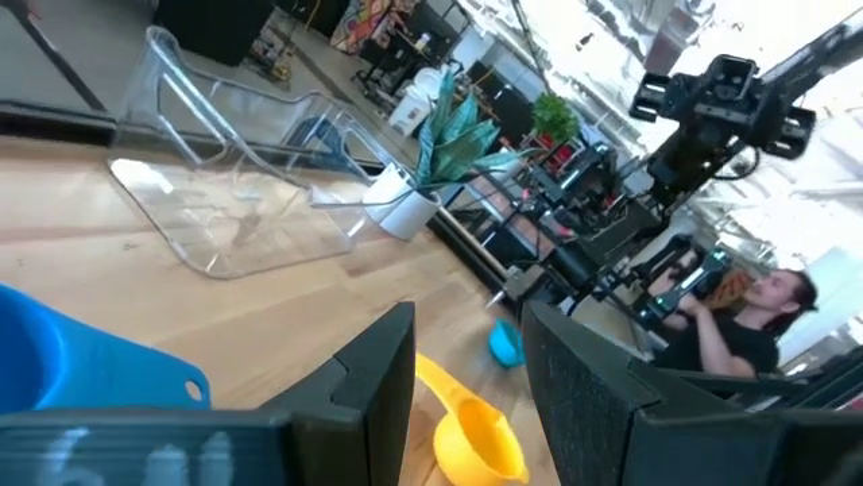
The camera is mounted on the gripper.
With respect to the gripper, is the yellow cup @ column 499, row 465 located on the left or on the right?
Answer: The answer is right.
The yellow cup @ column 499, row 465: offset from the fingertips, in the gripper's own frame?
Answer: Go 4.0 cm to the right, 22.0 cm down and 16.4 cm forward.
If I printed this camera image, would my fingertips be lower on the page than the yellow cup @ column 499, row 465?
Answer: No.
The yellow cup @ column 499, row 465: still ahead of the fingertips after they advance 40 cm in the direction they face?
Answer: no
